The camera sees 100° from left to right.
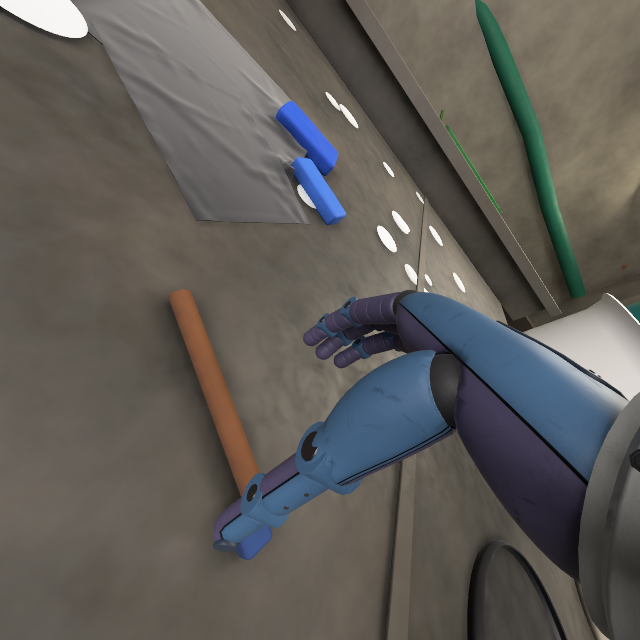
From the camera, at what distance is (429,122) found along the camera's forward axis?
115.5 cm

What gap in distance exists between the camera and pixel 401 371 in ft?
0.28

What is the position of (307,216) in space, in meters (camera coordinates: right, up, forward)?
(-0.022, 0.184, 0.479)

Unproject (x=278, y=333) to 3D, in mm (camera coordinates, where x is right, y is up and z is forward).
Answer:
(-49, -16, 316)

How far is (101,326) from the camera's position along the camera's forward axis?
20.1cm

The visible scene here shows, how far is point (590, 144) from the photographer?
1.96 metres

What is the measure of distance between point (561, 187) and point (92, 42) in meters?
2.96

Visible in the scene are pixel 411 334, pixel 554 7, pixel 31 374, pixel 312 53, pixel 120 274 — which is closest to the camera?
pixel 411 334

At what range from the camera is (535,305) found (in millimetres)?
1542

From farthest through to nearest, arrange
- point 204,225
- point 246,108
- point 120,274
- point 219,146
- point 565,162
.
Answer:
point 565,162, point 246,108, point 219,146, point 204,225, point 120,274

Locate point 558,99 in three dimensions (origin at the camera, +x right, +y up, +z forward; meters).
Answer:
(1.660, 1.535, 1.873)

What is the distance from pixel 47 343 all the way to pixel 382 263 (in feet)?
1.87

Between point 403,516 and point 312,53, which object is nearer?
point 403,516

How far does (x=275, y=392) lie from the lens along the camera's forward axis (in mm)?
279

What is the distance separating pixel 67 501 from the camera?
15.4 cm

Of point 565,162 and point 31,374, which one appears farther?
point 565,162

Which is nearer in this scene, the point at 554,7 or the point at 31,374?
the point at 31,374

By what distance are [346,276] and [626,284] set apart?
3.24 meters

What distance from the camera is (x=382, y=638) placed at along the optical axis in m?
0.25

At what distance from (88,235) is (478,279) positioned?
1.59m

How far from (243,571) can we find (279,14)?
4.799ft

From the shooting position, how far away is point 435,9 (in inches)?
70.91

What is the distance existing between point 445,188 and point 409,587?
1.50m
